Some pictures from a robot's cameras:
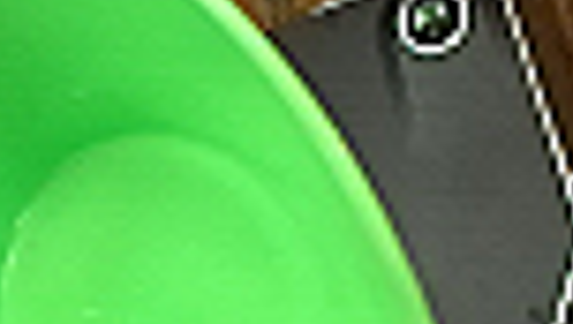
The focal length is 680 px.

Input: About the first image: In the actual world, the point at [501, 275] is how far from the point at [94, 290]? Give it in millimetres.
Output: 370 mm
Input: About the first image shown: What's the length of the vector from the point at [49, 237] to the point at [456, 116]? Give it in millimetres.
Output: 375 mm
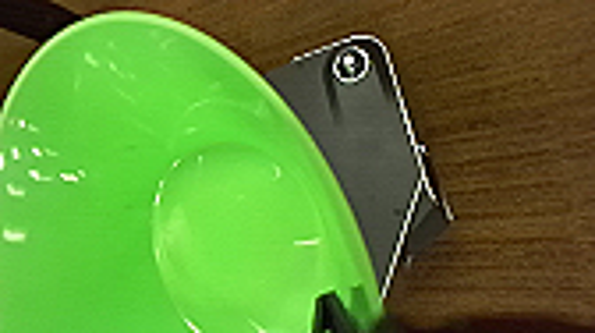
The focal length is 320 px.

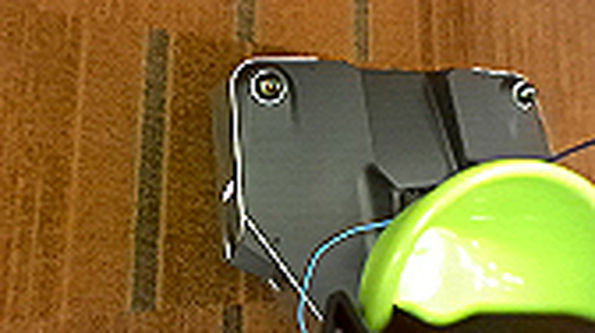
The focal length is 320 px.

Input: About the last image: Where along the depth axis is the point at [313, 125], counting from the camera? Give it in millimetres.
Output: 530 mm
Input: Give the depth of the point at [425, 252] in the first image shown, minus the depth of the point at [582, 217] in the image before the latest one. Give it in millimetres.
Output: -102 mm
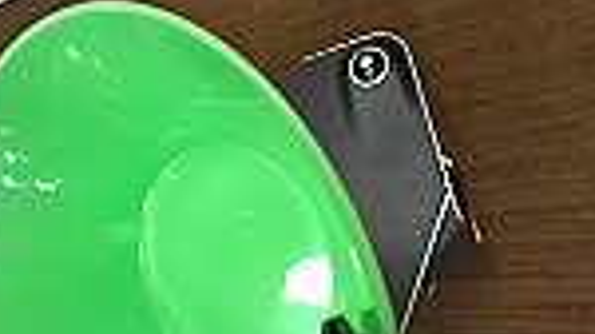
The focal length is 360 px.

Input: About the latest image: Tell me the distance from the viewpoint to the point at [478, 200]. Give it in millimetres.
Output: 672 mm
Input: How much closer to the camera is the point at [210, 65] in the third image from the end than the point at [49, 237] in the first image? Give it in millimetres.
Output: 53 mm
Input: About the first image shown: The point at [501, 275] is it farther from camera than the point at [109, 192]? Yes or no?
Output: yes
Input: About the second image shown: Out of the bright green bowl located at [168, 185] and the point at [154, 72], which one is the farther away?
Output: the bright green bowl located at [168, 185]
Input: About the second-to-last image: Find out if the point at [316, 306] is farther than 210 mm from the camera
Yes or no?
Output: yes
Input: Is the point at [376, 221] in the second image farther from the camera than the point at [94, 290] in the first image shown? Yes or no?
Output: yes
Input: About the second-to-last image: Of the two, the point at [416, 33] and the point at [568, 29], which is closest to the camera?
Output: the point at [416, 33]
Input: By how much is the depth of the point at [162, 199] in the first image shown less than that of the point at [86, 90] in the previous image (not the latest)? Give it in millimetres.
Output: 516 mm
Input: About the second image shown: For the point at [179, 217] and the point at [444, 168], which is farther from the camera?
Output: the point at [444, 168]
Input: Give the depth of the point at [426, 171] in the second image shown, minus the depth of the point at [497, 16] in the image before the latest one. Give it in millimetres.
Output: -612 mm
